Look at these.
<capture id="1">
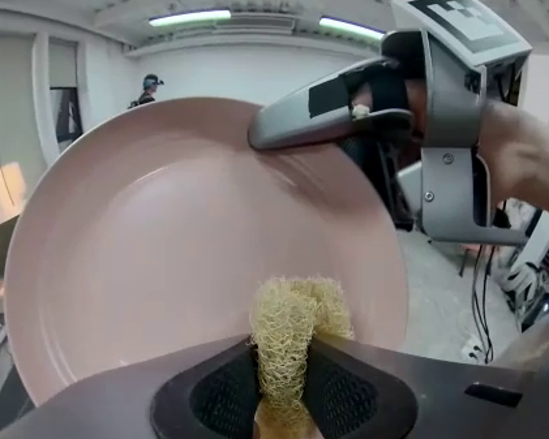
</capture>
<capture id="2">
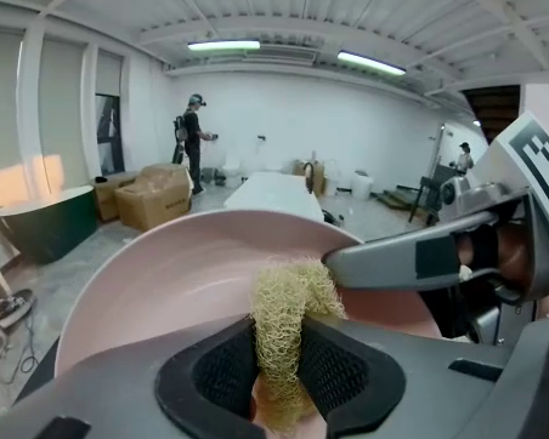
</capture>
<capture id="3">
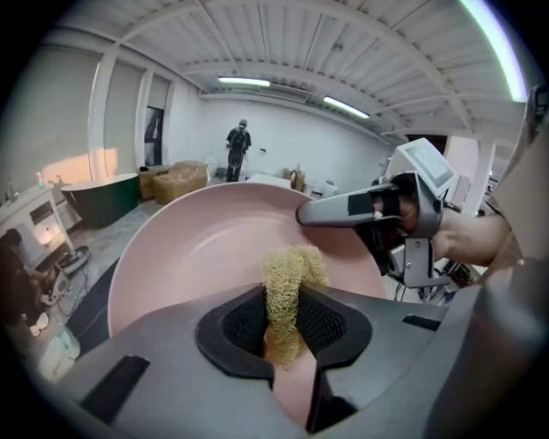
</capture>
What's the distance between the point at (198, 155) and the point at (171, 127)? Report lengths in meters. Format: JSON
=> {"value_m": 1.38}
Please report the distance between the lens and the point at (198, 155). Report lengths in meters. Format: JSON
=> {"value_m": 3.62}
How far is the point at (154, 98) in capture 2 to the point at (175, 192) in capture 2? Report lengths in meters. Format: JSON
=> {"value_m": 2.68}
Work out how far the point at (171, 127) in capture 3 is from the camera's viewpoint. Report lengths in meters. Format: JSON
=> {"value_m": 2.25}
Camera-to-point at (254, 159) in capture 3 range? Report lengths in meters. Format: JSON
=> {"value_m": 3.95}
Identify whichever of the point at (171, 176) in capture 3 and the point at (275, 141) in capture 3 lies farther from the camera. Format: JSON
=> {"value": "point at (275, 141) in capture 3"}
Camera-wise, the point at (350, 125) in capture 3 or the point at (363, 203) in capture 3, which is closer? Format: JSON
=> {"value": "point at (363, 203) in capture 3"}
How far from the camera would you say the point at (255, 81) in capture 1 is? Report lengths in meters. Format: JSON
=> {"value_m": 3.52}
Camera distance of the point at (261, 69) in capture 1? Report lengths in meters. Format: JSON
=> {"value_m": 3.41}
